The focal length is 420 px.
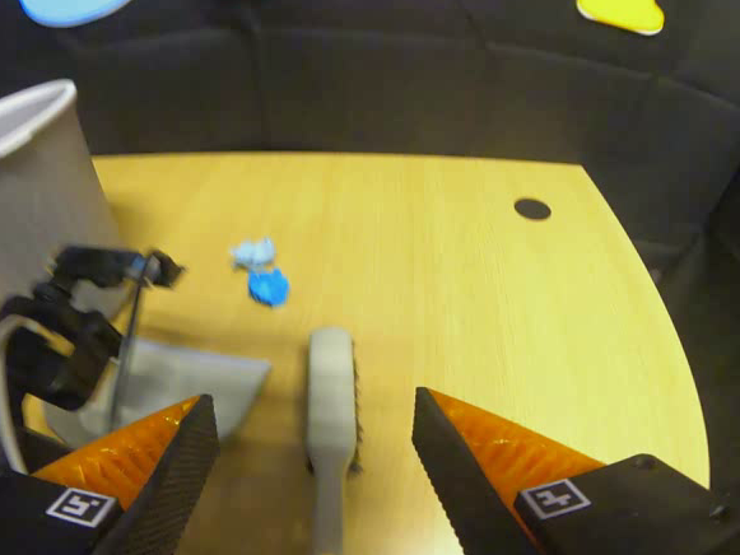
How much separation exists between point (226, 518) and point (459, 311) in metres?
0.326

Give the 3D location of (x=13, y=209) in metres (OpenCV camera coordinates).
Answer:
(-0.290, -0.055, 0.235)

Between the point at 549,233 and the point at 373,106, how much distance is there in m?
0.333

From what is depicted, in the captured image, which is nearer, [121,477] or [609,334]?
[121,477]

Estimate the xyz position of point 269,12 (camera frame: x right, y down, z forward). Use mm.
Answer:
(-122, -402, 426)

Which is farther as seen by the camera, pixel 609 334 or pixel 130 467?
pixel 609 334

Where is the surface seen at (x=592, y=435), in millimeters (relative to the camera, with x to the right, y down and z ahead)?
(222, 178, 328)

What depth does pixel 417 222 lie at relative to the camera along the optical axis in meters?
0.544

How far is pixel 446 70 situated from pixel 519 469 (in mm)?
566

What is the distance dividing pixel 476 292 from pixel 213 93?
500 mm

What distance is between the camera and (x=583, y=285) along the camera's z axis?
1.531 feet

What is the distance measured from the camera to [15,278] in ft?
0.887

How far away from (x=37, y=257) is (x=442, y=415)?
0.356 metres

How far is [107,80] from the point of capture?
492mm

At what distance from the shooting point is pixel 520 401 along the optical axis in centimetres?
35.8

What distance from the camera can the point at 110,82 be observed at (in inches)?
19.47

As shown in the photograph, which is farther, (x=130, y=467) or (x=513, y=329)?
(x=513, y=329)

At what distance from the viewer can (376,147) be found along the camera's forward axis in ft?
2.057

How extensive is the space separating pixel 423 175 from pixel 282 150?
241mm

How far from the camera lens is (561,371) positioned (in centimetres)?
38.1

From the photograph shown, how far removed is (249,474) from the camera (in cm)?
29.9
